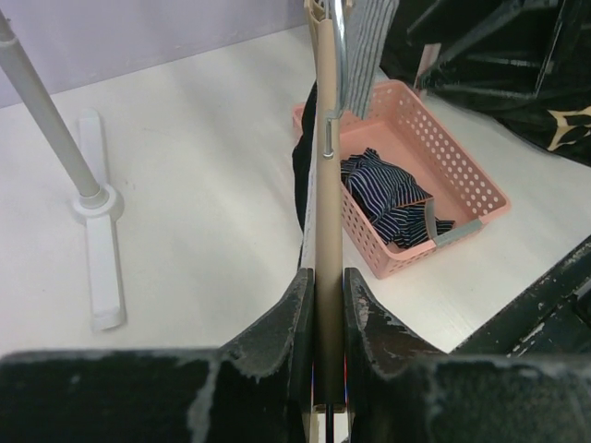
What's the depth of point (477,204) in this frame? Give it in metres.
0.581

Point (459,199) to point (496,291), how far? Give it in metres.
0.153

Camera-wise, point (496,291) or point (560,372), which is closer?
point (560,372)

How far does point (590,218) lie from the point of view of this shot? Give it in metres.
0.624

If you measured straight from point (477,204) to point (590,218) with a ruler, what would you get? Give it in metres.
0.226

